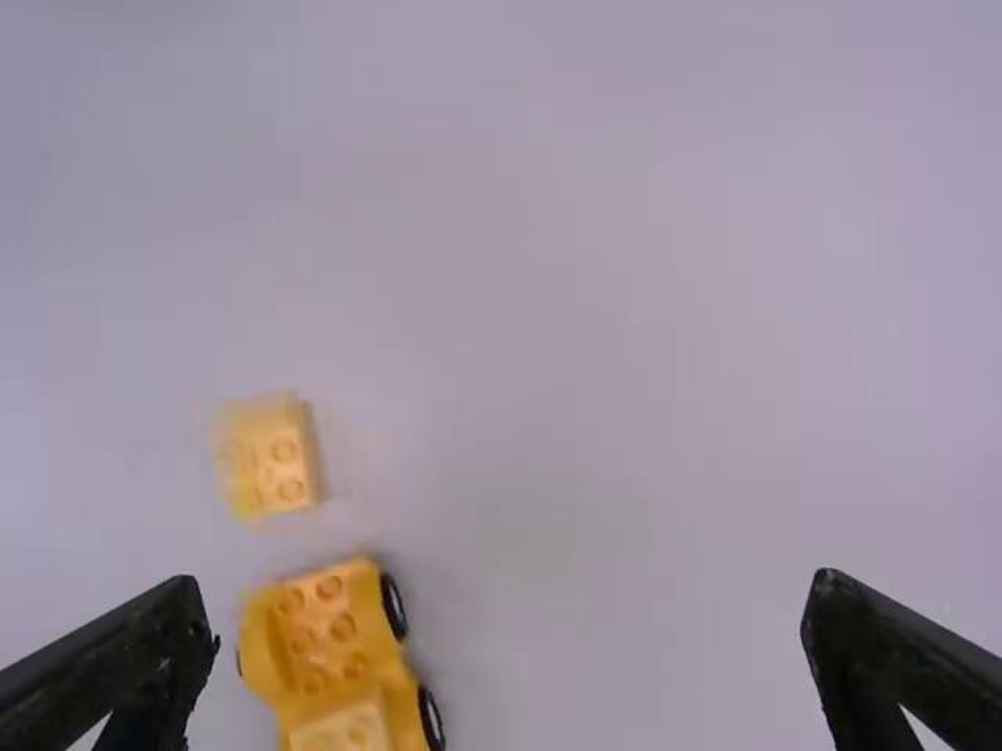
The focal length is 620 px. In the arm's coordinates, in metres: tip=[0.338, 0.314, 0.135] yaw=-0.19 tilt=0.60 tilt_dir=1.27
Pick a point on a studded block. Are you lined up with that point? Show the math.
Studded block: at (270, 457)
Where the gripper would land if it went straight down: (479, 522)
Offset right in the picture ≈ -0.084 m
Offset up in the picture ≈ 0.027 m
Picture right, in the arm's axes = (cos(yaw), sin(yaw)) = (cos(-0.19), sin(-0.19)) = (0.982, -0.189)
Picture up, in the arm's axes = (-sin(yaw), cos(yaw)) = (0.189, 0.982)
Move = offset right × picture right + offset up × picture up = -0.084 × (0.982, -0.189) + 0.027 × (0.189, 0.982) = (-0.077, 0.042) m
Goal = tip + move = (0.338, 0.314) + (-0.077, 0.042) = (0.261, 0.356) m
Distance to move = √((-0.077)² + 0.042²) = 0.088 m
Lined up (within 0.02 m)? 0.088 ≥ 0.02, so no
